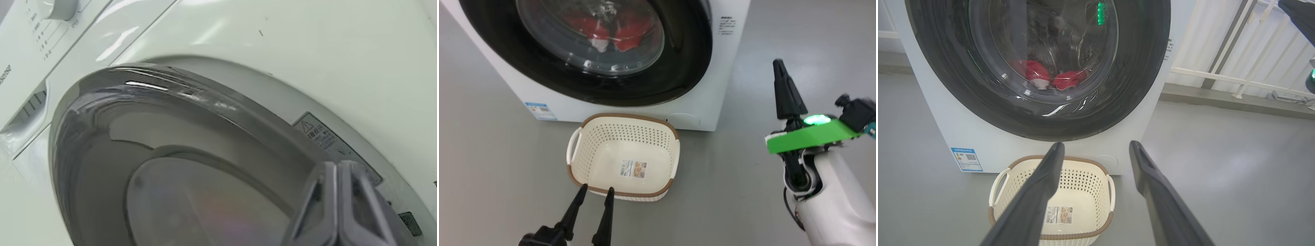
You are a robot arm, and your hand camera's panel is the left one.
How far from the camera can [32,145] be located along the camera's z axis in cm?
48.5

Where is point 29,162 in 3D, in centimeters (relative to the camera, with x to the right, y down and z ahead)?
(-19.4, 4.1, 50.5)

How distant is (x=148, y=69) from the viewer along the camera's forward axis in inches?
12.03

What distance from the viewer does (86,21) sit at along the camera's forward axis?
13.98 inches

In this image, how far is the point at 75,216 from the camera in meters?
0.455

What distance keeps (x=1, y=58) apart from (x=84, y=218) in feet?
0.571

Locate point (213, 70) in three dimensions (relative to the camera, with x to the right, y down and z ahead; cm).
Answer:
(-0.2, -3.5, 29.1)

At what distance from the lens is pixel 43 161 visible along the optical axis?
1.595ft

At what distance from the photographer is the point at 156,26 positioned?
0.313 m

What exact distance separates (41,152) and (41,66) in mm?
108

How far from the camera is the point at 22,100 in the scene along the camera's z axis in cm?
45.7

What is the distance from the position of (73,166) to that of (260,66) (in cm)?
21.9

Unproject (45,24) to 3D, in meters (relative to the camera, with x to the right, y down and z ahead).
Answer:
(-0.140, -0.083, 0.387)

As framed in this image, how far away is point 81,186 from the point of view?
42.8 cm

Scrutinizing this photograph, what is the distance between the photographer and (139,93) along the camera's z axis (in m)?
0.309
